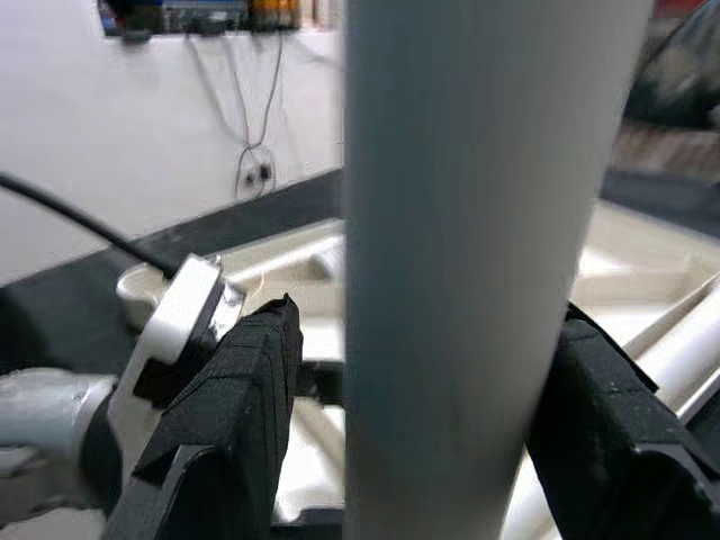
[request] Can you tell if the standing leg at x=473, y=258 is more than 10 centimeters away from the camera?
1) Yes
2) No
[reply] 2) No
[request] Point x=533, y=287: less than 3 centimeters from camera?
1) Yes
2) No
[reply] 2) No
[request] In this picture, how far from the camera is point x=84, y=291?
1) 25 centimeters
2) 78 centimeters
3) 44 centimeters
[reply] 3) 44 centimeters
[request] Which is further off, point x=86, y=408 or point x=268, y=412?
1) point x=86, y=408
2) point x=268, y=412
[reply] 1) point x=86, y=408
[request] What's the range from the camera to point x=477, y=353?
1) 1 centimeter
2) 6 centimeters
3) 3 centimeters
[reply] 2) 6 centimeters
